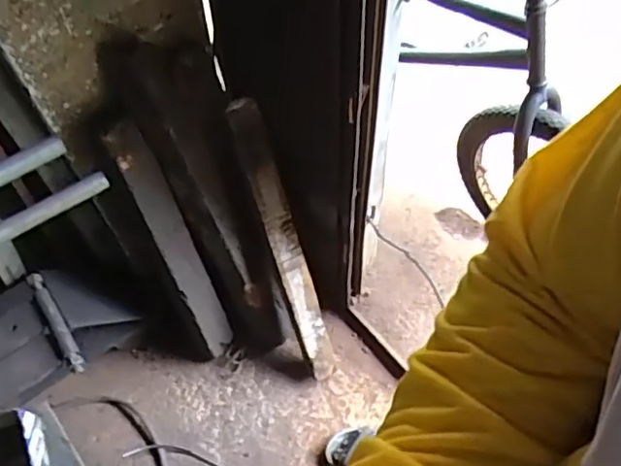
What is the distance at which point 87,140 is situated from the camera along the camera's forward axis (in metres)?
0.993

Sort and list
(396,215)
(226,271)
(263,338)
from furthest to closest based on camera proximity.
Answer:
(396,215)
(263,338)
(226,271)

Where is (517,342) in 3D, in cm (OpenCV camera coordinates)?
(10.4, 5.5, 30.3)

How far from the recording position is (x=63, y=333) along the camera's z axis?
96.5cm

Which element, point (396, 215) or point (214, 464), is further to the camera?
point (396, 215)

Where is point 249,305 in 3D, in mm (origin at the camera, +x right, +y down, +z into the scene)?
(-127, 151, 1269)

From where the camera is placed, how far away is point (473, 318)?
320 mm

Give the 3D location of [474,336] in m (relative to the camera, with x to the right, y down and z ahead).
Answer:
(0.085, 0.053, 0.313)

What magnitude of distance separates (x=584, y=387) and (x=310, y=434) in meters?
1.044

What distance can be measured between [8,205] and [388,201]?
2.957 ft

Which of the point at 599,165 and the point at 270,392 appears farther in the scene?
the point at 270,392

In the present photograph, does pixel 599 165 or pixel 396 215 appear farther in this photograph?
pixel 396 215

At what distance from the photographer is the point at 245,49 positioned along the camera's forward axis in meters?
0.965

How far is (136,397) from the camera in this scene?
131.0cm

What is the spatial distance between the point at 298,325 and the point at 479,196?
0.615 meters

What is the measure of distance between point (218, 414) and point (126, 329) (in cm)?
26.8

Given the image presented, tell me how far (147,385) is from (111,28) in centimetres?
77.1

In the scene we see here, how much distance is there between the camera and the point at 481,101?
1278 mm

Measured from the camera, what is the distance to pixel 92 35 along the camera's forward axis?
893mm

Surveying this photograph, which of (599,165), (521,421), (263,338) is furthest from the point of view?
(263,338)

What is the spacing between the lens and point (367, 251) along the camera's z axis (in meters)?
1.433

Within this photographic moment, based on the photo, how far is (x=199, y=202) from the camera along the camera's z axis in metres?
1.078

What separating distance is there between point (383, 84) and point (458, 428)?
0.733 m
